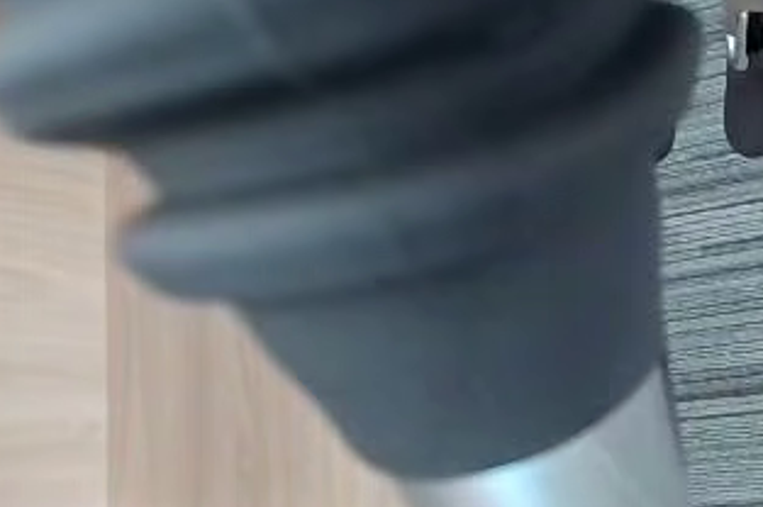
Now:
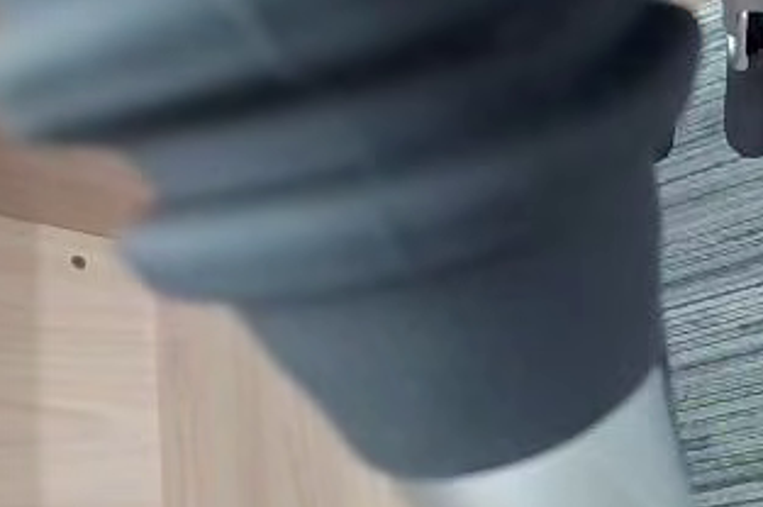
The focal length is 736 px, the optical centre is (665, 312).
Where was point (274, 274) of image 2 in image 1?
on the gripper
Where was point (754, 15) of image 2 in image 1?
on the gripper
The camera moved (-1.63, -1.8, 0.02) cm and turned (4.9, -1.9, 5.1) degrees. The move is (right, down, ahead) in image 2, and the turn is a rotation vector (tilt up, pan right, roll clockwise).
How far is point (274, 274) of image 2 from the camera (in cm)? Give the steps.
In image 1: it moves with the camera, so can't triangulate
Estimated depth ≈ 5.5 cm
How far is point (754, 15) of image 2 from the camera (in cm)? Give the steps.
In image 1: it moves with the camera, so can't triangulate
Estimated depth ≈ 15.5 cm
